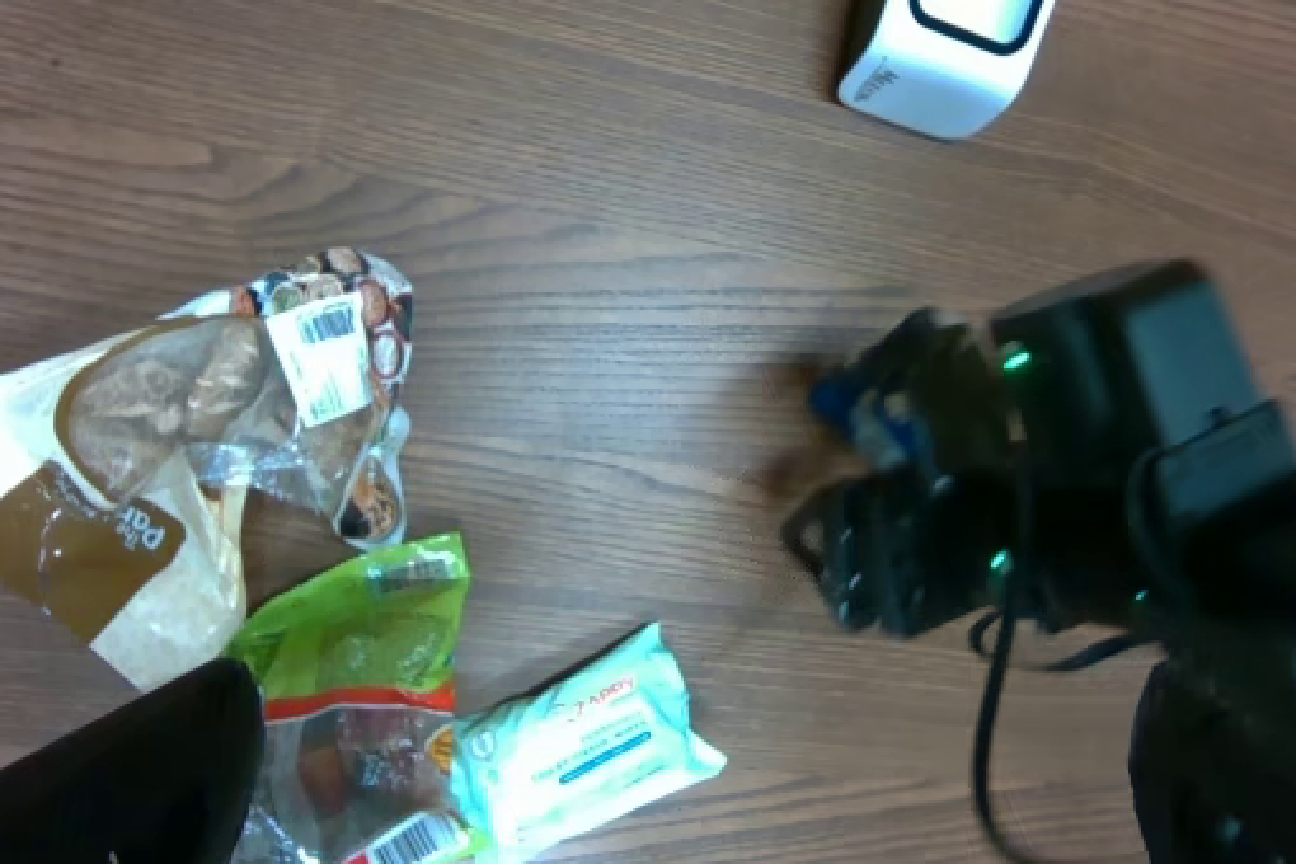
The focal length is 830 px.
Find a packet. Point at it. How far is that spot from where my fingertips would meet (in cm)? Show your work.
Where the fingertips would meet: at (676, 708), depth ≈ 9.5 cm
Packet: at (583, 753), depth ≈ 40.2 cm
Forward = object depth - fingertip depth = 40.2 - 9.5 = 30.7 cm
Right of the fingertips ≈ -4.9 cm
Down from the fingertips ≈ 13.1 cm
Distance = sqrt(forward^2 + right^2 + down^2) = sqrt(30.7^2 + (-4.9)^2 + 13.1^2) = 33.7 cm
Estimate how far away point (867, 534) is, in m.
0.348
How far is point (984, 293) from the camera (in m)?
0.497
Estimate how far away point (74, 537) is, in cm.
28.1
